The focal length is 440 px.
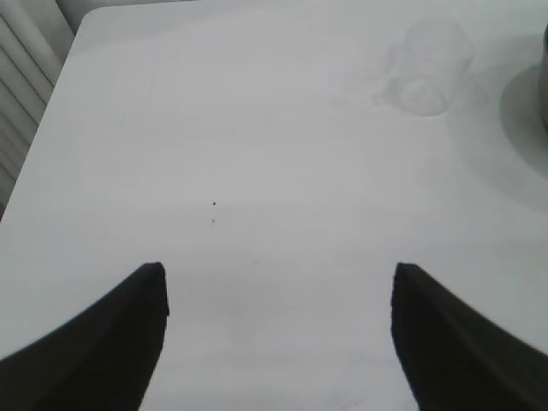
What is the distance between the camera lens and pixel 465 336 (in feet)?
0.277

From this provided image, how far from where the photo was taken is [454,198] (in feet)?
1.353

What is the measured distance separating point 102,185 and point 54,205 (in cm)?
4.7

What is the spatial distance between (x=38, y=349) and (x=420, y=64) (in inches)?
20.19

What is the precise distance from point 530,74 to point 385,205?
0.830ft

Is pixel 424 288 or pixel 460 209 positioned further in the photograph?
pixel 460 209

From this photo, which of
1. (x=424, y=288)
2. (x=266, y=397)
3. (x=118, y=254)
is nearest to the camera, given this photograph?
(x=424, y=288)

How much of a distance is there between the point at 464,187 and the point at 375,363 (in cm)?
18.8

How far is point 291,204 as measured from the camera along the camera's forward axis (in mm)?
416

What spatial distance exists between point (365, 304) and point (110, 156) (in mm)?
294

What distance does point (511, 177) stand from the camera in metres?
0.424

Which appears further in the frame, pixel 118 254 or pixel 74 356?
pixel 118 254

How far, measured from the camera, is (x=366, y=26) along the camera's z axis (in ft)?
1.854

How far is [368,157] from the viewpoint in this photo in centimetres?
44.5

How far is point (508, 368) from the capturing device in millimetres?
74

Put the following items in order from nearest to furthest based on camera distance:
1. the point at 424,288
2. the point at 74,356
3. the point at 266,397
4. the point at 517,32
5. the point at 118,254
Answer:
the point at 74,356 → the point at 424,288 → the point at 266,397 → the point at 118,254 → the point at 517,32

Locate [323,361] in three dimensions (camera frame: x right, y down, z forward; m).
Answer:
(0.033, 0.126, 0.334)

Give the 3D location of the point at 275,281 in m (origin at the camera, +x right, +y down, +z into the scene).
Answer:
(-0.004, 0.074, 0.373)

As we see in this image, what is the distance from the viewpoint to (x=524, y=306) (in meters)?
0.352

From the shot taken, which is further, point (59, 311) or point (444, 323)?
point (59, 311)

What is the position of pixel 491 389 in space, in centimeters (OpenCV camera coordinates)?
(3.4, 3.2, 7.2)

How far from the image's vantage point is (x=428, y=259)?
0.378 metres

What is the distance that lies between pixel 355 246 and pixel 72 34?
533mm
